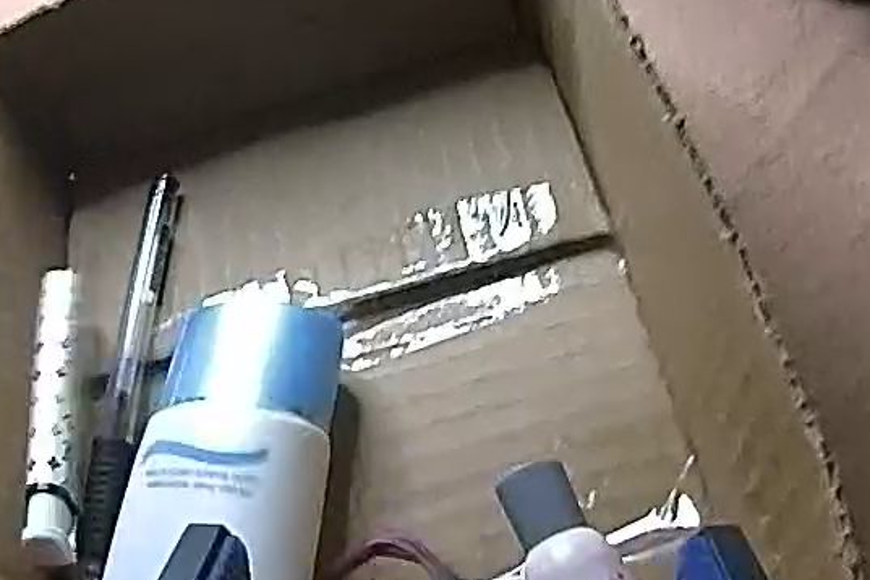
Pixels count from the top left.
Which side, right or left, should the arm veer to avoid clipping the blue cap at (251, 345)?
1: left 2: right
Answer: 2
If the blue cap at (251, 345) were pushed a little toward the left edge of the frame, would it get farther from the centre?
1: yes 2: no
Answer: 1
